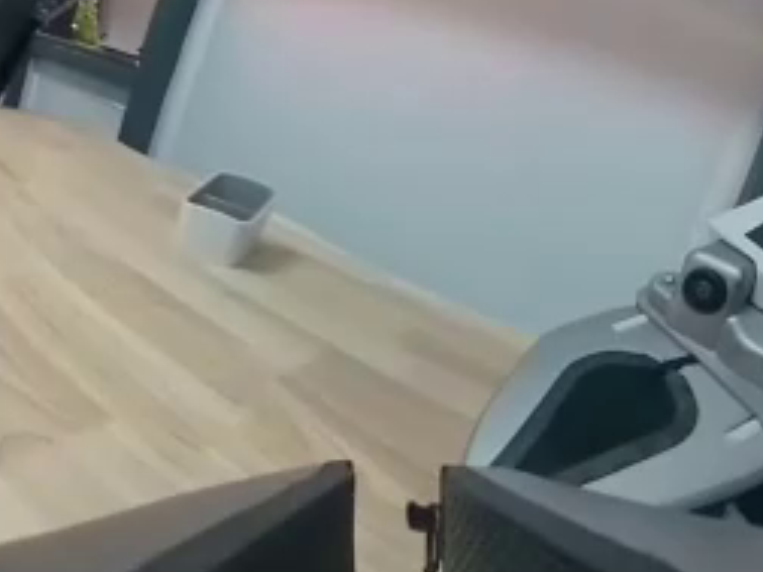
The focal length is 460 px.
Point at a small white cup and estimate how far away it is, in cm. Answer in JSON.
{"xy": [228, 219], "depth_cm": 52.6}
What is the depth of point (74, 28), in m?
1.776
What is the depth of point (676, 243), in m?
0.982
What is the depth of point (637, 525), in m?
0.066
